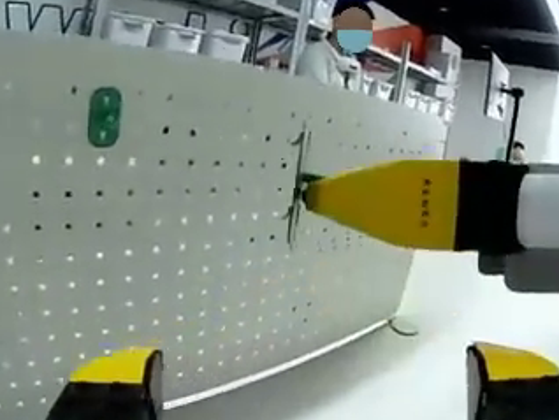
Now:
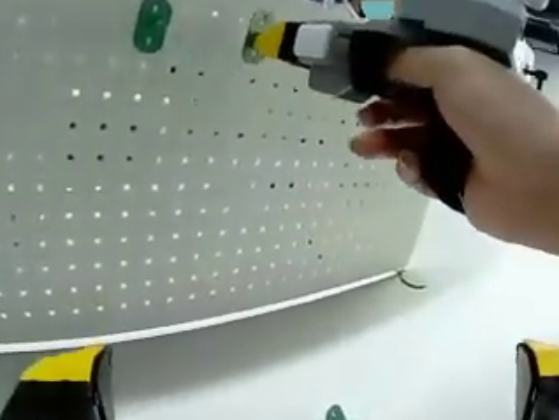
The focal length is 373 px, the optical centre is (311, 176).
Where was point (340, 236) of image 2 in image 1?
[324, 298]
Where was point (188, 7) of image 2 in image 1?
[141, 91]
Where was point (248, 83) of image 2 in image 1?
[212, 164]
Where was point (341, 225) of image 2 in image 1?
[325, 288]
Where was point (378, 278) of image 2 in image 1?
[370, 329]
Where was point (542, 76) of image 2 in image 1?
[518, 94]
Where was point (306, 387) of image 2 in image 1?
out of view
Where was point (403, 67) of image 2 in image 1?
moved
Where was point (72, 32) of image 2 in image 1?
[25, 130]
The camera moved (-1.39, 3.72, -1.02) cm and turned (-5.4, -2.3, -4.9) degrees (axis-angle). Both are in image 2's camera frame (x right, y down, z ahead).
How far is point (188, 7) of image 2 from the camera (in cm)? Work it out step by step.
Match in image 1: (141, 91)
Lens distortion: too large to triangulate
Depth by eye ≈ 26.4 cm
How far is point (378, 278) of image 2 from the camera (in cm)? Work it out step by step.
Match in image 1: (370, 329)
Lens distortion: too large to triangulate
Depth by eye ≈ 61.1 cm
